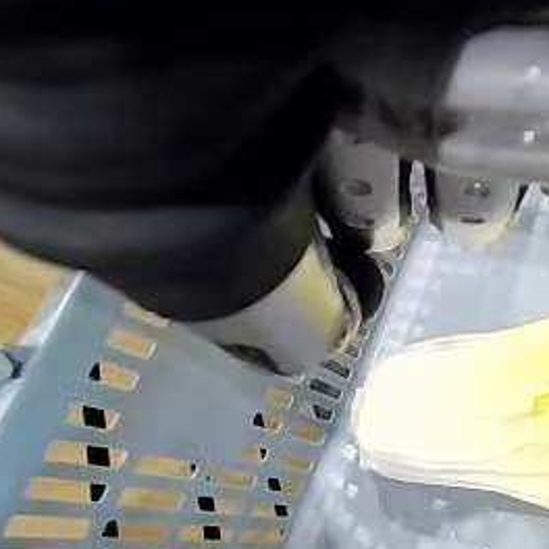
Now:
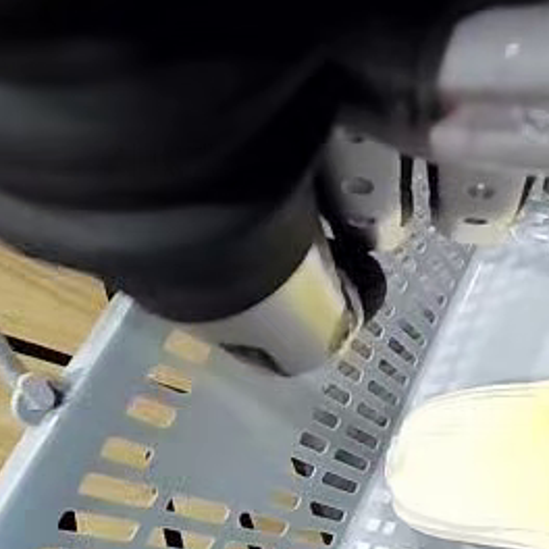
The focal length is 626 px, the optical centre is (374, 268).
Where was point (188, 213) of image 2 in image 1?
on the gripper
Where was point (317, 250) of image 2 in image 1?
on the gripper
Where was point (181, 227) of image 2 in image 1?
on the gripper
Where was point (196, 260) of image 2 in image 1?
on the gripper
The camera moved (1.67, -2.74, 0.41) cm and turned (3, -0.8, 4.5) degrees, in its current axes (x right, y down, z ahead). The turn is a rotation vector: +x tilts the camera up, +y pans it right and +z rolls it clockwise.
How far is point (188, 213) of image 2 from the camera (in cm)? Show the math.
Match in image 1: it moves with the camera, so can't triangulate
Depth by eye ~ 6.6 cm
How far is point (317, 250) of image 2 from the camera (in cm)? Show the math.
Match in image 1: it moves with the camera, so can't triangulate
Depth by eye ~ 8.6 cm
